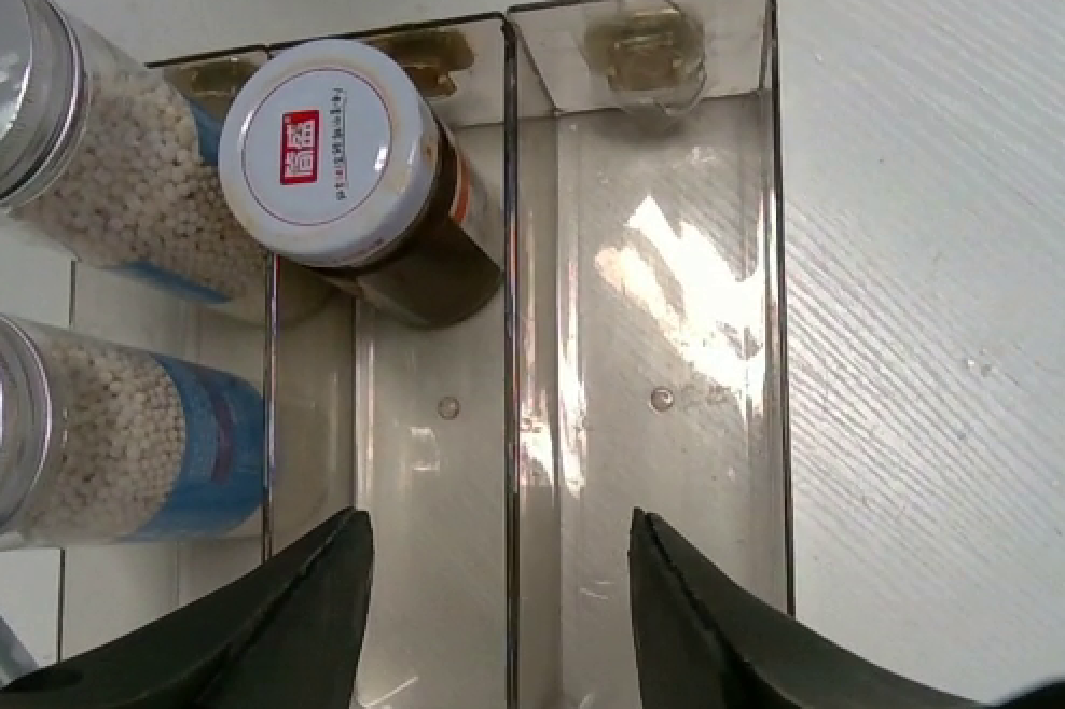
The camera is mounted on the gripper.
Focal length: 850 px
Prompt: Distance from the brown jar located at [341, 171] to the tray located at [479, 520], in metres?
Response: 0.137

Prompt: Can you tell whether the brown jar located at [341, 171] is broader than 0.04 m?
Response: Yes

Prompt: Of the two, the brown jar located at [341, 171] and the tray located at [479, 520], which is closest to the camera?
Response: brown jar

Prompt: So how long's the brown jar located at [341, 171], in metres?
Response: 0.102

